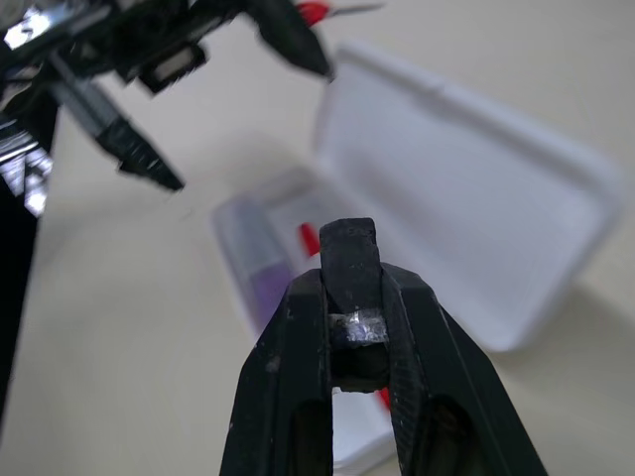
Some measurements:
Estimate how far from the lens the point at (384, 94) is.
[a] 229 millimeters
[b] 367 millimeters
[a] 229 millimeters
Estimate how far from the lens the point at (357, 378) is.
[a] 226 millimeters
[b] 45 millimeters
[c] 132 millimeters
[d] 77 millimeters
[d] 77 millimeters
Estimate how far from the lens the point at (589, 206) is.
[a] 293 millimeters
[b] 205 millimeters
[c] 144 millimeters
[c] 144 millimeters
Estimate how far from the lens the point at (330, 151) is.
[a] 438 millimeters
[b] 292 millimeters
[b] 292 millimeters
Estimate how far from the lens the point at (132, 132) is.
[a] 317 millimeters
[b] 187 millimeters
[b] 187 millimeters
